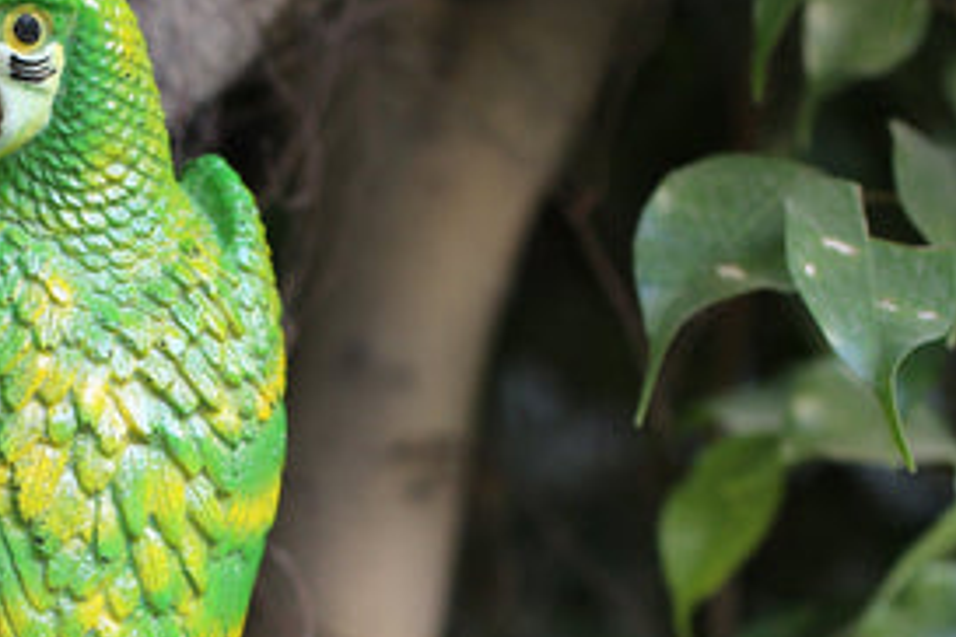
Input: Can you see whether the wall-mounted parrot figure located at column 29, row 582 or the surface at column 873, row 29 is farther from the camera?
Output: The surface at column 873, row 29.
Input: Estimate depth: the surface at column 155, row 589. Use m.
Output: 0.527 meters.
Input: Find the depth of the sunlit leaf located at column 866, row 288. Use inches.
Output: 23.2 inches.
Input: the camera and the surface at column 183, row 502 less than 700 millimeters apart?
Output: Yep.
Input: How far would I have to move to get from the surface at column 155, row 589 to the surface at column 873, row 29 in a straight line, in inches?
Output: 10.1 inches.
